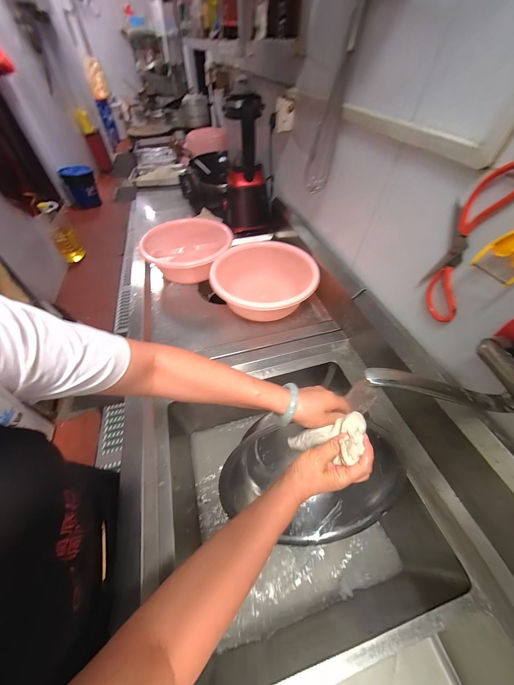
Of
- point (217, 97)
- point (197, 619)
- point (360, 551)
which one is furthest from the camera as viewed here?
point (217, 97)

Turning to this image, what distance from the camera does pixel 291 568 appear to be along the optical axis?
1.936ft

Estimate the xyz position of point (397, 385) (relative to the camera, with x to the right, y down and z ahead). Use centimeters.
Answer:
(18.6, 5.8, 30.8)

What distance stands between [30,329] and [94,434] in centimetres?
145.1

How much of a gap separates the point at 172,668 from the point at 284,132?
128.4 centimetres

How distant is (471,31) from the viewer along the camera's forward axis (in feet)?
1.212

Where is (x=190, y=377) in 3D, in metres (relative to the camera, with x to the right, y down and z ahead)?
(-0.098, 0.052, 0.336)

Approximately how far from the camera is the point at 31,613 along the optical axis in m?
0.196

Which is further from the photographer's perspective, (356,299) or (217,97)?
(217,97)

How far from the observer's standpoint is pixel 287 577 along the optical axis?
0.576 meters

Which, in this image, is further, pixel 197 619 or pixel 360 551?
pixel 360 551

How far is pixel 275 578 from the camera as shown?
56.8 cm

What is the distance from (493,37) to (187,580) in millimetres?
893

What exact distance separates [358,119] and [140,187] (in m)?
1.534

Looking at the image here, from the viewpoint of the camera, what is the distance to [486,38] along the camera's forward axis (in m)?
0.378

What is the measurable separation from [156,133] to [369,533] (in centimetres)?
280.0

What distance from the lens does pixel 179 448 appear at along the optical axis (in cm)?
75.1

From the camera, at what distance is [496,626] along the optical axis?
0.392 m

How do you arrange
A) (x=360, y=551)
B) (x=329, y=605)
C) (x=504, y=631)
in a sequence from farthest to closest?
(x=360, y=551)
(x=329, y=605)
(x=504, y=631)

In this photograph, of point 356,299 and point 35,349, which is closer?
point 35,349

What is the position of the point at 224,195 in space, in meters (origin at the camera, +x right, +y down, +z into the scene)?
(-0.162, -0.730, 1.161)

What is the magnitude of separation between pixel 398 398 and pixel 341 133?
26.96 inches

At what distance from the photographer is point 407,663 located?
0.524 metres
